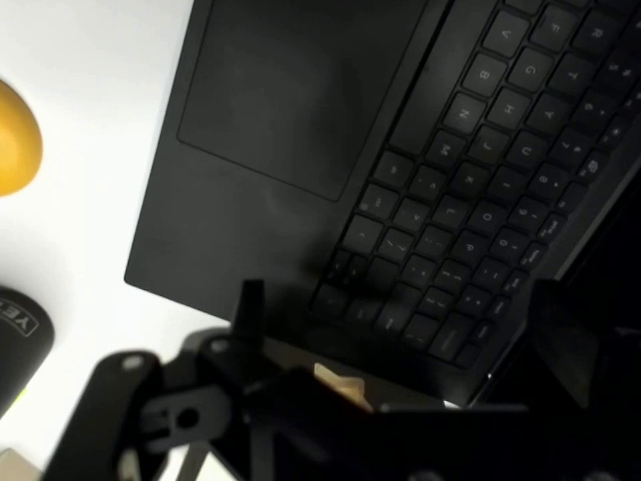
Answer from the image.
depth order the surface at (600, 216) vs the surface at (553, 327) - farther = surface at (600, 216)
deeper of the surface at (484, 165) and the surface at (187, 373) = surface at (484, 165)
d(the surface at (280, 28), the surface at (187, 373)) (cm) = 16.8
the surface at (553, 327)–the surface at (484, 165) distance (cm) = 11.5
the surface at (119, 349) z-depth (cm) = 31.4
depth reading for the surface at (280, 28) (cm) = 22.2
